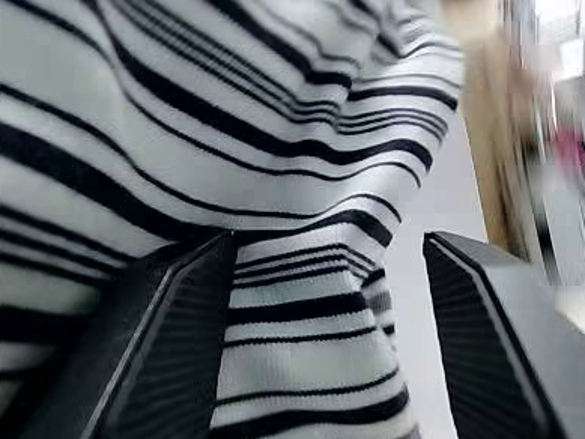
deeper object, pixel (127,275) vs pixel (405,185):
Pixel (405,185)
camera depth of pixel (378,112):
12.1 cm
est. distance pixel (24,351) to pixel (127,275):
1.7 cm
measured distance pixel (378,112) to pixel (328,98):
1.5 cm
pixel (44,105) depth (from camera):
6.9 cm
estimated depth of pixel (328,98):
11.5 cm
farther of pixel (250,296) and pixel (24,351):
Pixel (250,296)
